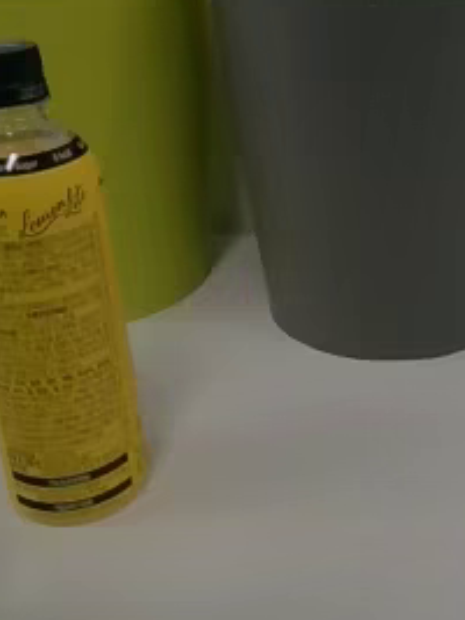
Q: Which is at less depth: point (389,342) or point (108,423)?
A: point (108,423)
Q: Which is at less depth: point (377,386) or point (208,505)?
A: point (208,505)
Q: What's the camera depth reading for point (342,491)?
A: 16.5 inches
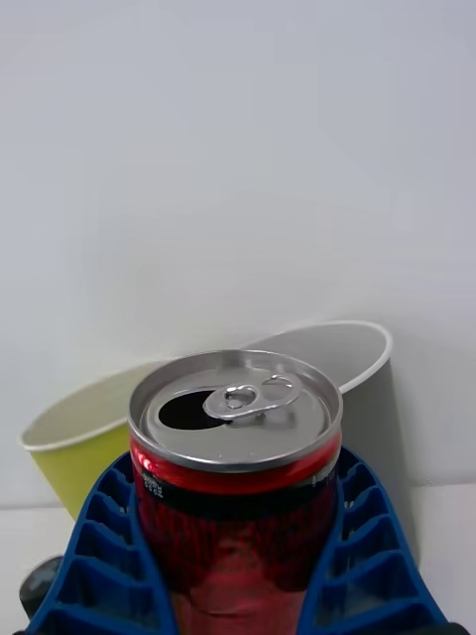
Q: Which is at less depth: point (33,568) or point (130,31)?
A: point (130,31)
Q: Which is at less depth: point (160,274) or point (364,187)?
A: point (364,187)
Q: What's the camera depth reading for point (223,292)?
A: 18.7 inches
